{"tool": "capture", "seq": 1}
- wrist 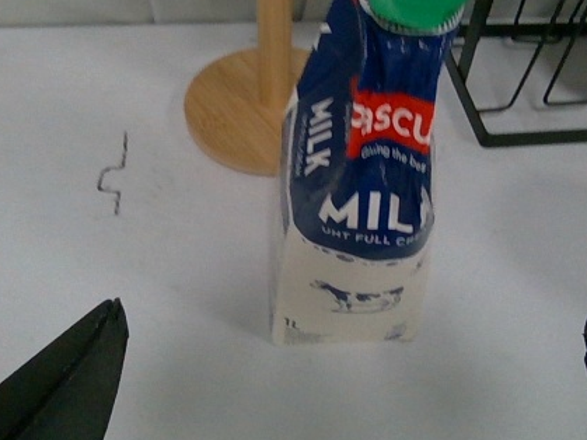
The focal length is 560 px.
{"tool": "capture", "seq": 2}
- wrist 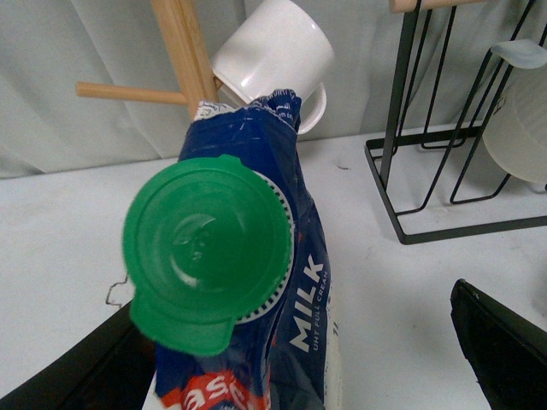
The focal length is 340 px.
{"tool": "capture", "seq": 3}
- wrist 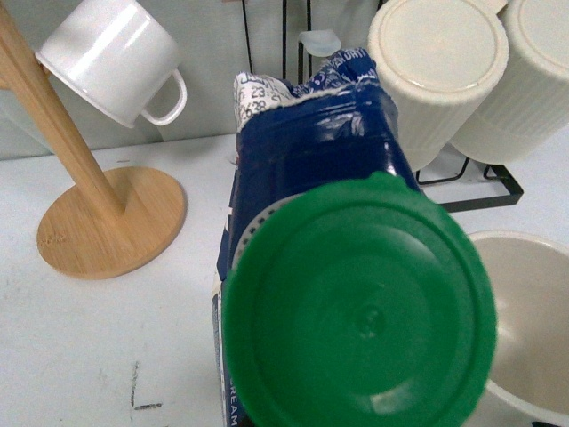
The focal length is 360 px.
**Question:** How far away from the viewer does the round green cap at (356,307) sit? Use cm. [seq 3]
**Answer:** 5.8

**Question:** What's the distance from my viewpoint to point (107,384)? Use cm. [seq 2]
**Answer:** 6.9

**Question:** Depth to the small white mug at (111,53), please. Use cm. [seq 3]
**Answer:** 22.1

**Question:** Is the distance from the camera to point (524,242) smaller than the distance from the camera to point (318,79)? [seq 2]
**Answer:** No.

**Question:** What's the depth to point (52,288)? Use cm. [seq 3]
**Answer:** 28.6

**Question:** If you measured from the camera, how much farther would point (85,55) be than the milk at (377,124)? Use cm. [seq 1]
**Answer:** 28.2

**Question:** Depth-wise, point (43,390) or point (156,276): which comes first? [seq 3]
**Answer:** point (43,390)

